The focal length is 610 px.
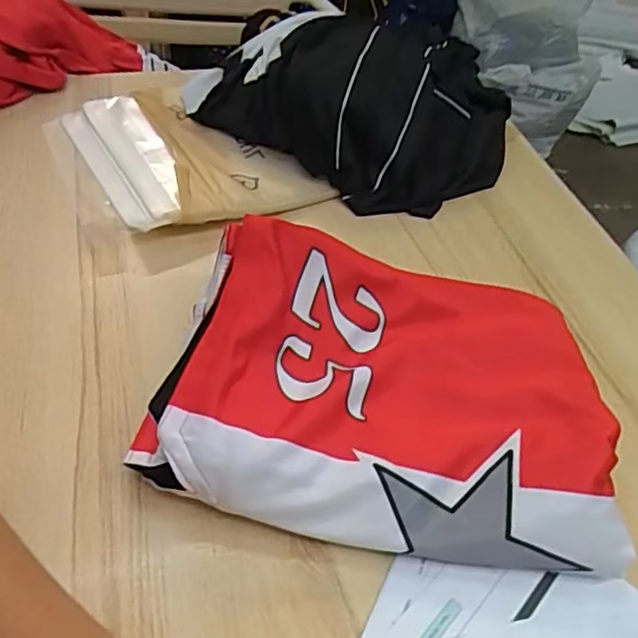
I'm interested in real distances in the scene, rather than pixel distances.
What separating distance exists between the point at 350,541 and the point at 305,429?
6.5 centimetres

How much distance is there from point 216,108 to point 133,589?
1.481ft

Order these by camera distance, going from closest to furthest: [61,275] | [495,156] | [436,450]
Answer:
[436,450] → [61,275] → [495,156]

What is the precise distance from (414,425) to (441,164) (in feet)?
0.98

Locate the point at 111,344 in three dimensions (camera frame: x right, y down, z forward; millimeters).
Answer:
(-145, 18, 427)

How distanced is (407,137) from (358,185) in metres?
0.06

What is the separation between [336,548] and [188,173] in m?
0.34

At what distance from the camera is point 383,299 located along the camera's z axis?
411 millimetres

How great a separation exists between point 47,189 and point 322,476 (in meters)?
0.36

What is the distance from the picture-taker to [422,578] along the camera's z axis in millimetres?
339

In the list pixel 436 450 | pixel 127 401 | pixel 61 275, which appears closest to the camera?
pixel 436 450

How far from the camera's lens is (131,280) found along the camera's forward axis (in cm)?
47.0

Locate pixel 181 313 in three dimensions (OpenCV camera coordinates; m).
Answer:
(-0.100, -0.004, 0.447)

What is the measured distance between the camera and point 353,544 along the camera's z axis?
1.113 feet

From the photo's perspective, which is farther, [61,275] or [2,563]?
[61,275]

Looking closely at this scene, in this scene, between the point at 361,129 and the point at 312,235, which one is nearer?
the point at 312,235

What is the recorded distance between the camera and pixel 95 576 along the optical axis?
1.066 ft

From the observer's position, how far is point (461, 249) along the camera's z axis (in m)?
0.55

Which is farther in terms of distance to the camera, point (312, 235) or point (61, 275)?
point (61, 275)

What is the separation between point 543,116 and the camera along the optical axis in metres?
1.96

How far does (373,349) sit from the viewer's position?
39.2cm

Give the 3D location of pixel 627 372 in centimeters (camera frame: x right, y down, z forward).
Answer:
(22.9, 4.0, 45.5)

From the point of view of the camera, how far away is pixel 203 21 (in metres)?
1.02
